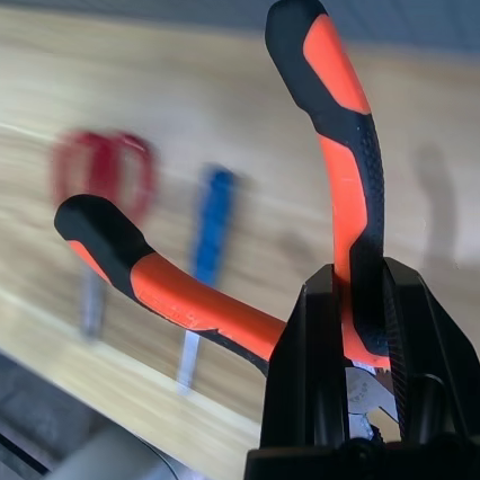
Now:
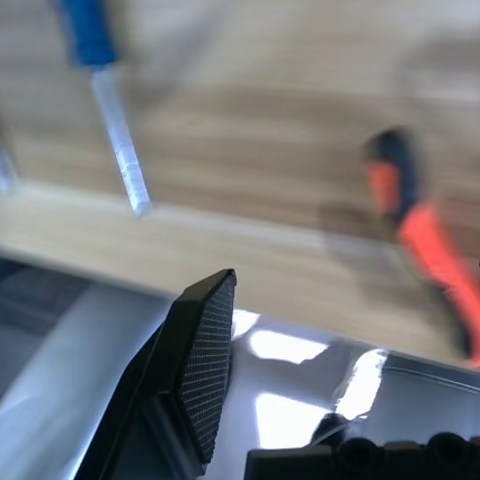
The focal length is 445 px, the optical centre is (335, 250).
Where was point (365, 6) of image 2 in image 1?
hidden
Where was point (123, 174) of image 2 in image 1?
[182, 364]
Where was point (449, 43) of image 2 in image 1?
hidden
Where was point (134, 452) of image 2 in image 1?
on the gripper
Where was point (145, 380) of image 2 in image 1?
on the gripper
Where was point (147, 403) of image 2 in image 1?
on the gripper
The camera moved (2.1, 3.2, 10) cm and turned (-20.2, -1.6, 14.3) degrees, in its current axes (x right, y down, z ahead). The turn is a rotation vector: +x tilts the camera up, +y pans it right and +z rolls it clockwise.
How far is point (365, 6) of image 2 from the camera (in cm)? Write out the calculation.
Same point in image 1: hidden, so can't triangulate
Depth by eye ≈ 15.8 cm
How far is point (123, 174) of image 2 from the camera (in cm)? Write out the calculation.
Same point in image 1: (182, 364)
Lens distortion: small
Without the rotation = (182, 364) rotated by (20.2, 1.6, -14.3) degrees = (214, 237)
Shift in x = 214 - 123 = 91 px
Pixels from centre = 214 - 335 = -121 px
Depth = (focal length * move right - pixels from centre * move ahead) / shift = (445 * 2.1 - (-121) * 10) / 91 = (934.5 - (-1210)) / 91 = 2144.5 / 91 = 23.6 cm
